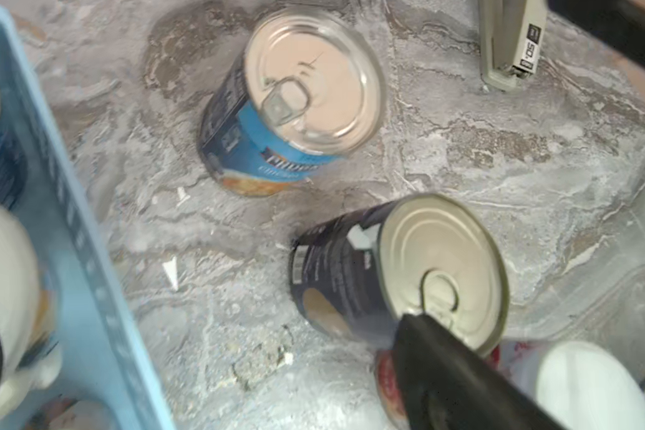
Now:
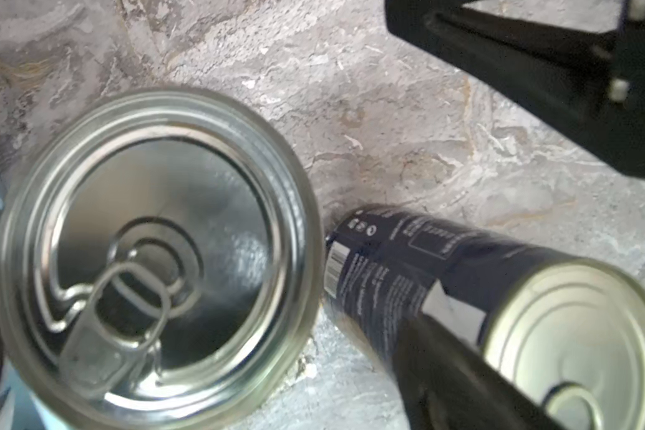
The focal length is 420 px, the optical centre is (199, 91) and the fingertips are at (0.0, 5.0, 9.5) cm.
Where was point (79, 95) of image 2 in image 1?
[114, 137]
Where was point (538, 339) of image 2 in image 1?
[413, 244]
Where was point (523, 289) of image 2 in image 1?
[399, 209]
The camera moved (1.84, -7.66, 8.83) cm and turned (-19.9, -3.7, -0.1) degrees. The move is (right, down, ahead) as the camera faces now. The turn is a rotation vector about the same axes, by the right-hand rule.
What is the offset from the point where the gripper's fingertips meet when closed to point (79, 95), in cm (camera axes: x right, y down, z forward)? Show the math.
In image 1: (114, 137)
Lens distortion: small
Corrected for the turn = (114, 137) rotated by (19.9, 3.7, 0.1) degrees = (141, -11)
Disparity in y = -11 - 95 = -106 px
Pixels from centre = -11 - 91 = -102 px
Depth = (focal length · move down - pixels from centre · move ahead) / disparity = (420 · (-7.66) - (-102) · 8.83) / (-106) = (-3217.2 - (-900.66)) / (-106) = -2316.54 / (-106) = 21.9 cm
Right of the camera = (x - centre x) · depth / focal length = (79 - 199) · 21.9 / 420 = -6.3 cm
Down from the camera = (y - centre y) · depth / focal length = (95 - 91) · 21.9 / 420 = 0.2 cm
Offset = (right, down, depth) - fingertips = (-6.3, 0.2, 21.9) - (0.0, 5.0, 9.5) = (-6.3, -4.8, 12.4) cm
Between the fingers? no
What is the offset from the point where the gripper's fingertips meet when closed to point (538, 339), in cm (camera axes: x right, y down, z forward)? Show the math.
In image 1: (413, 244)
Lens distortion: small
Corrected for the turn = (413, 244) rotated by (19.9, 3.7, 0.1) degrees = (434, 95)
Disparity in y = 95 - 339 = -244 px
Pixels from centre = 95 - 91 = 4 px
Depth = (focal length · move down - pixels from centre · move ahead) / disparity = (420 · (-7.66) - 4 · 8.83) / (-244) = (-3217.2 - 35.32) / (-244) = -3252.52 / (-244) = 13.3 cm
Right of the camera ≈ 10.8 cm
Down from the camera ≈ 7.3 cm
Offset = (right, down, depth) - fingertips = (10.8, 7.3, 13.3) - (0.0, 5.0, 9.5) = (10.8, 2.3, 3.8) cm
Between the fingers? no
